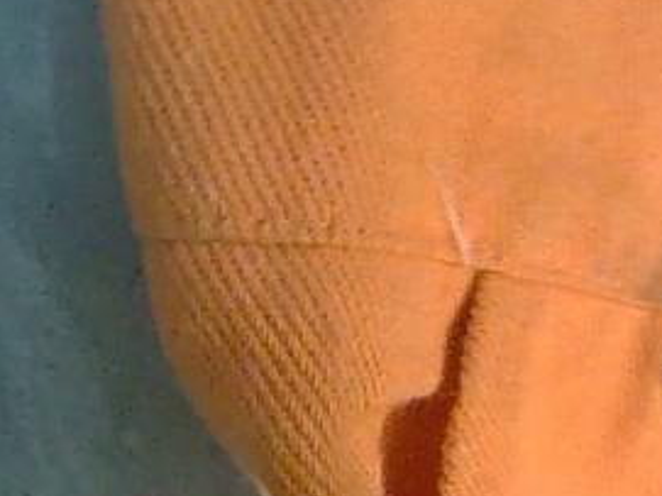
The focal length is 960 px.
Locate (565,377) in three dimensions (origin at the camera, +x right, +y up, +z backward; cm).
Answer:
(2.7, -1.5, -11.3)

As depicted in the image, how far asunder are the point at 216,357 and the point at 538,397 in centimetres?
4.2

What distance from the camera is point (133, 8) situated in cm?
8.6

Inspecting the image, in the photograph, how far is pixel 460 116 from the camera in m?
0.10

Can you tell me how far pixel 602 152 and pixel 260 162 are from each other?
4.4cm

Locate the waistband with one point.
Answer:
[506, 142]

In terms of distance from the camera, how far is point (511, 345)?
108 mm

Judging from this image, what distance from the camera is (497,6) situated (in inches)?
3.93

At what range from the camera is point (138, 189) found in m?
0.09

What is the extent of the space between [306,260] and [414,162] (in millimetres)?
16

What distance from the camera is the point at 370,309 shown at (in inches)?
3.63

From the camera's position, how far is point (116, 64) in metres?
0.09

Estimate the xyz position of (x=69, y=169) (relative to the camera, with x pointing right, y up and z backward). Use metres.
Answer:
(-0.026, 0.008, -0.096)

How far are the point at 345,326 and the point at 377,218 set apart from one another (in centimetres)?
1.1

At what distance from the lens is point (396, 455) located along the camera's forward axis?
10.5 cm
